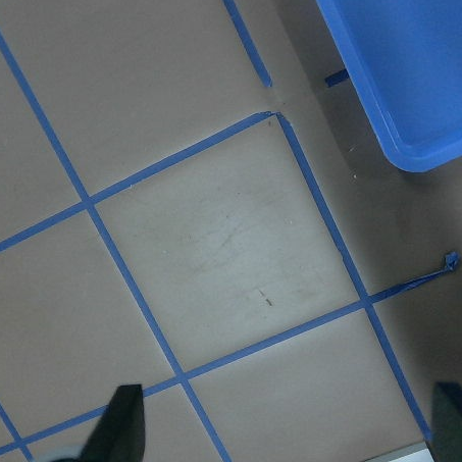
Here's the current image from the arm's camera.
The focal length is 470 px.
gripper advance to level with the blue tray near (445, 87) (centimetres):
34.3
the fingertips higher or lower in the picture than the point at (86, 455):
higher
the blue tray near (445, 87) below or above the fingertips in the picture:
above
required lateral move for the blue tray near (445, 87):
right
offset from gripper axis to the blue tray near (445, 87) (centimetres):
right: 18.5 and up: 15.9
